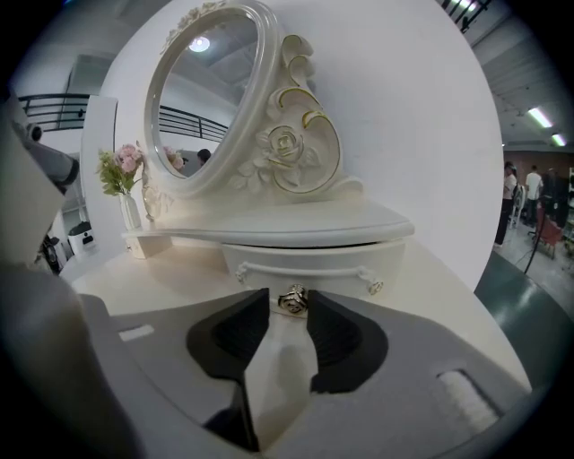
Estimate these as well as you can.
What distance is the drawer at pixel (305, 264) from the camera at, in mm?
105 millimeters
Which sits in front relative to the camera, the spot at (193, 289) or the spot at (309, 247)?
the spot at (309, 247)
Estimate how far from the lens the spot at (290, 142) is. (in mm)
184 millimeters
